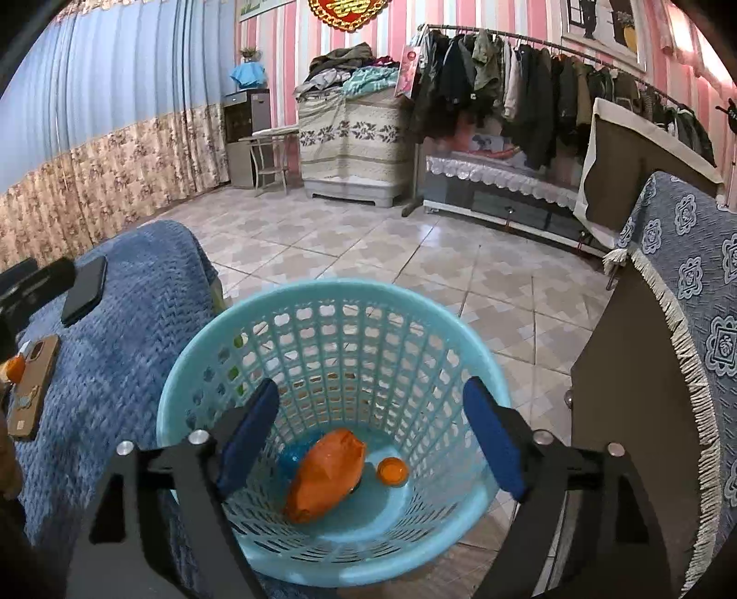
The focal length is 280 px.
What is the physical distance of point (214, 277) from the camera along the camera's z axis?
53.1 cm

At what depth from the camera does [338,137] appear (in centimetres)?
170.1

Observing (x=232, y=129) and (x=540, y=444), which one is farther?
(x=232, y=129)

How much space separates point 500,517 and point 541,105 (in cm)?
176.4

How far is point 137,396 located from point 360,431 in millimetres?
297

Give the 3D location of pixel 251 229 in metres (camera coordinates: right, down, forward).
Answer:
(-0.748, -0.457, 1.638)

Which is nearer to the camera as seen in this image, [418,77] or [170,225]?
[170,225]

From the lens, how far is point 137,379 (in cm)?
17.4

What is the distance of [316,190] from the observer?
6.672ft

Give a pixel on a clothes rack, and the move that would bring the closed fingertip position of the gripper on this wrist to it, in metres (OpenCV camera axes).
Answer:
(529, 92), offset (0.861, -1.171, 0.904)

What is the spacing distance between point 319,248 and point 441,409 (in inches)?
49.63

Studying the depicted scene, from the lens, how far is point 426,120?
4.509 ft

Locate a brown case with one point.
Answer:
(34, 387)

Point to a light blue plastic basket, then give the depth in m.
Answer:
(331, 299), 0.276 m

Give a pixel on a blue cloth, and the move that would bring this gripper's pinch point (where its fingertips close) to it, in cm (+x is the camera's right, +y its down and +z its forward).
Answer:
[129,350], offset (-23.7, 1.0, 7.1)

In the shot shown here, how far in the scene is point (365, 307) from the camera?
0.918 feet

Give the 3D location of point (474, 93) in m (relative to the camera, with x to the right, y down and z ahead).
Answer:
(0.601, -1.210, 1.234)

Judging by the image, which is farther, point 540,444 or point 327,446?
point 327,446

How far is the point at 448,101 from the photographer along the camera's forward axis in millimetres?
1314

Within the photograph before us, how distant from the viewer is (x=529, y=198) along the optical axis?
150.8cm

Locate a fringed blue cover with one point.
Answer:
(681, 322)

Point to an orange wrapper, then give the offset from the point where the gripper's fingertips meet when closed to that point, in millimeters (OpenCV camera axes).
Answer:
[324, 470], offset (-50, 145, 138)

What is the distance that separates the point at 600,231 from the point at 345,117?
1739 mm
